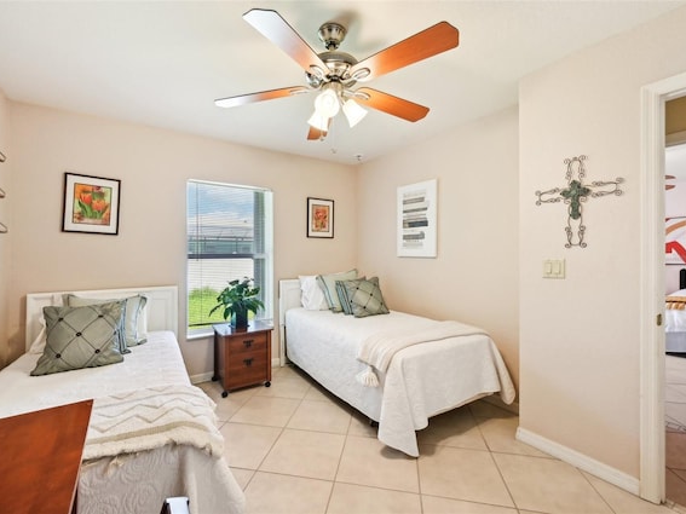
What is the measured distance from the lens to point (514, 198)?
2589 mm

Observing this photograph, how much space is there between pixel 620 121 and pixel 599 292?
0.93 metres

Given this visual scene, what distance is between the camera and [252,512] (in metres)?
1.54

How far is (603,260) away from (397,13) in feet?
5.64

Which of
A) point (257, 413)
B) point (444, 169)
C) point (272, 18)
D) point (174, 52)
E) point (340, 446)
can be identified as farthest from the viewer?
point (444, 169)

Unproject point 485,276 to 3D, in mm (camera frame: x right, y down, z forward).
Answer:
(1222, 169, 2775)

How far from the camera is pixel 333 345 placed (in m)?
2.64

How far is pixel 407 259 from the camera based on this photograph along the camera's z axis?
11.5 feet

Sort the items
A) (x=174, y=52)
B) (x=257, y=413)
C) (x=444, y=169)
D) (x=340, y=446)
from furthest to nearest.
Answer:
(x=444, y=169), (x=257, y=413), (x=340, y=446), (x=174, y=52)

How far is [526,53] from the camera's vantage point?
6.26ft

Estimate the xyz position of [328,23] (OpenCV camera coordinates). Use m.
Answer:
(-0.08, -1.16, 1.56)

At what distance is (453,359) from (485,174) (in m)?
1.59

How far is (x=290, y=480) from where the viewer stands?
69.6 inches

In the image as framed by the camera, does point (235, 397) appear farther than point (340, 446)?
Yes

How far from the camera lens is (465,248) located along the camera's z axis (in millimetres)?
2934

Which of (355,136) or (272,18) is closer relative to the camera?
(272,18)

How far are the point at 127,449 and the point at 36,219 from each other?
227 cm

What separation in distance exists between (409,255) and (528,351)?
152 centimetres

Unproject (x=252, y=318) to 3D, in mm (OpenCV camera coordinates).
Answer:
(-1030, 698, 3504)

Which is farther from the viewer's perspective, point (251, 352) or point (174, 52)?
point (251, 352)

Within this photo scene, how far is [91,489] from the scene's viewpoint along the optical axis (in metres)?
1.05

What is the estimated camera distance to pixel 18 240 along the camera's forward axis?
7.50ft

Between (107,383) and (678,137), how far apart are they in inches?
146
